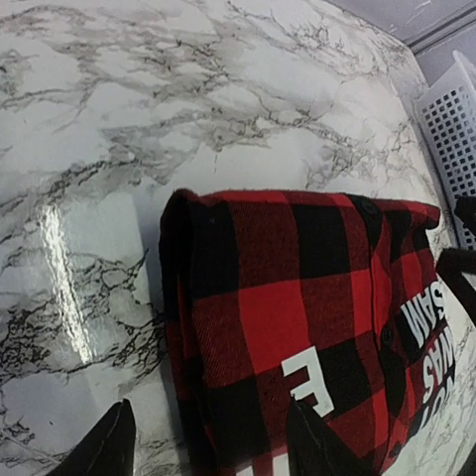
Approach-axis distance from fingertips to the plaid at (275, 277), please. [centimeters] Around 7 cm forward.
What is the up/down distance the TCP must travel in the tool frame to align with the plaid at (275, 277)? [centimeters] Should be 1 cm up.
How much lateral travel brings the tool tip in line with the plaid at (275, 277)? [centimeters] Maybe 3 cm to the right.
does the black button at (387, 332) fall within 10 cm of gripper tips Nope.
